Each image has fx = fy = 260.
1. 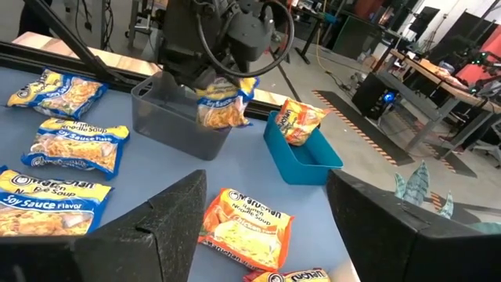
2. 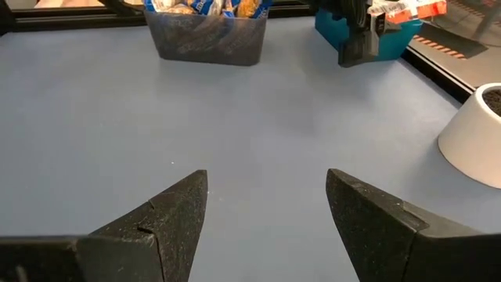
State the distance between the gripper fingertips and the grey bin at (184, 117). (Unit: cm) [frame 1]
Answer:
Something like 37.7 centimeters.
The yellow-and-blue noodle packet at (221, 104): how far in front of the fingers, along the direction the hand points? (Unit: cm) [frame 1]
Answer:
34.1 centimeters from the fingertips.
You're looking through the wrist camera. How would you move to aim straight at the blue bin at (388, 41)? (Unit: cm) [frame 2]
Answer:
Just 22.8 centimeters to the right and 6.2 centimeters up.
